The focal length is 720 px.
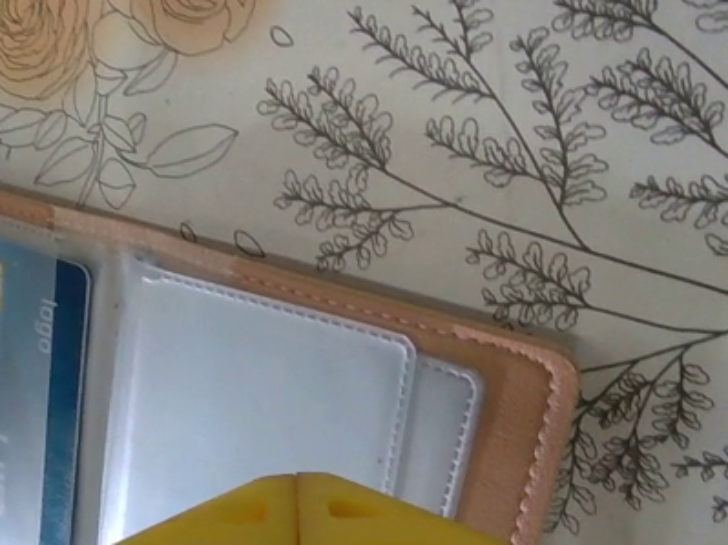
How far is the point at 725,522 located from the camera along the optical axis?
0.11 m

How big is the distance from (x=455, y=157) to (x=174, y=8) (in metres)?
0.06

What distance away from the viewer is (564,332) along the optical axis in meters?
0.11

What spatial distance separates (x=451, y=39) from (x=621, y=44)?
2.4cm

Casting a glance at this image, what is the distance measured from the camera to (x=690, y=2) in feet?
0.32

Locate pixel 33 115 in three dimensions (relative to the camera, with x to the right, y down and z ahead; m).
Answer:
(-0.069, -0.033, 0.141)

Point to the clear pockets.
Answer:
(256, 403)

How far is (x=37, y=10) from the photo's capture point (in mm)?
135

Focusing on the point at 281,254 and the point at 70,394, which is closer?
the point at 281,254

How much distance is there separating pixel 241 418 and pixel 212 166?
48mm

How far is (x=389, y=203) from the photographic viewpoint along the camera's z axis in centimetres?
11.8

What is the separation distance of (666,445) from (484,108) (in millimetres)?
57

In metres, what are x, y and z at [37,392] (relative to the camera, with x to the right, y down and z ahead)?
(-0.072, 0.027, 0.153)

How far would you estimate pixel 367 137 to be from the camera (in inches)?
4.61

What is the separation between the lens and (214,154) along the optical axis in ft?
0.42

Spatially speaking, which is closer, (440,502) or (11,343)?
(440,502)

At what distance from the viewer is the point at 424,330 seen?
0.392 ft

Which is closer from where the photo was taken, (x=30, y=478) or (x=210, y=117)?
(x=210, y=117)
